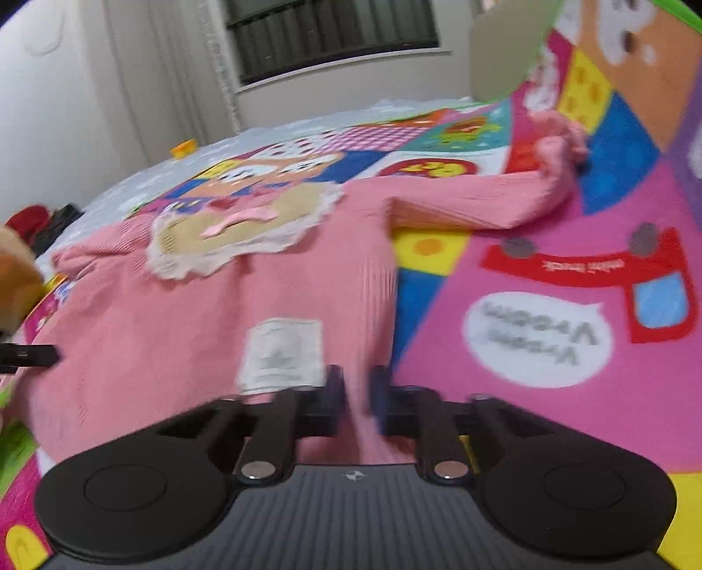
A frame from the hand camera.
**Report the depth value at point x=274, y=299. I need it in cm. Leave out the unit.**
18.4

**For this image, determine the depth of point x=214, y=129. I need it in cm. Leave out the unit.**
202.2

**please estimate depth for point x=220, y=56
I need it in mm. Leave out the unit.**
1713

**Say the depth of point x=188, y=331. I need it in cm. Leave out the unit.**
17.2

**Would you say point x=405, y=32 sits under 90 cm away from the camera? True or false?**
False

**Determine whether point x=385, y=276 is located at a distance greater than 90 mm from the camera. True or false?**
True

